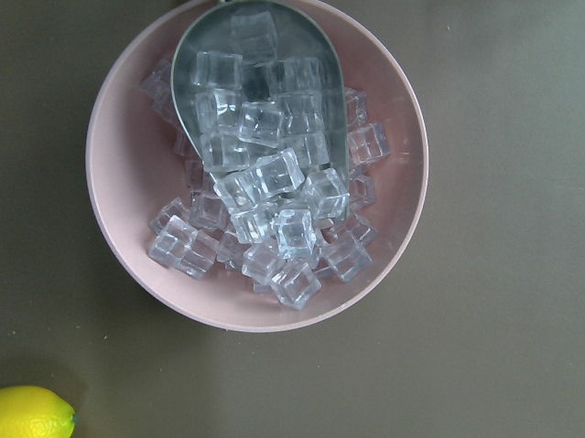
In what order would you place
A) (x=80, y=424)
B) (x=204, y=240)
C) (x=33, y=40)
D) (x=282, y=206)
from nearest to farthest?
(x=282, y=206) → (x=204, y=240) → (x=33, y=40) → (x=80, y=424)

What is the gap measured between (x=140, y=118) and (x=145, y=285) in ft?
0.363

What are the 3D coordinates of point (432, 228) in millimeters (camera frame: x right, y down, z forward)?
(118, 8, 356)

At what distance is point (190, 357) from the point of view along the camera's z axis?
35.5 cm

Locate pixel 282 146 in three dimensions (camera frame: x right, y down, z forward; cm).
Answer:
(-0.6, -4.4, 25.6)

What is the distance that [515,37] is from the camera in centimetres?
34.6

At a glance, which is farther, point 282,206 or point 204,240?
point 204,240

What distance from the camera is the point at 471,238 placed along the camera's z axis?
1.176ft

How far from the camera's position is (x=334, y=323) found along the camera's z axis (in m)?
0.359

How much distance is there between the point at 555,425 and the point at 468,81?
314 mm

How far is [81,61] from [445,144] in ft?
0.979

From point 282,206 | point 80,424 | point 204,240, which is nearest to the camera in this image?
point 282,206

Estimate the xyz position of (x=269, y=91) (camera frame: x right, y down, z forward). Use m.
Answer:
(-0.014, -0.078, 0.259)

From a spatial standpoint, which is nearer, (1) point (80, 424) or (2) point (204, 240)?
(2) point (204, 240)

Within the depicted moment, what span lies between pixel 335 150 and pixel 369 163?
1.78 inches

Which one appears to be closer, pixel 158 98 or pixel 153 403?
pixel 158 98

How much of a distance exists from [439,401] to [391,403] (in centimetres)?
4.3

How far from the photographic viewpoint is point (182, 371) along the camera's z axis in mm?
355

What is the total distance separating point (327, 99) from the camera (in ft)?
0.849

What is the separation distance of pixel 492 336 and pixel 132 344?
1.004 feet

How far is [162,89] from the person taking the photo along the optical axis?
27.2 centimetres

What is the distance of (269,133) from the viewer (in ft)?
0.829

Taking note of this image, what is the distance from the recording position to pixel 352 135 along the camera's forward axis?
29.7cm
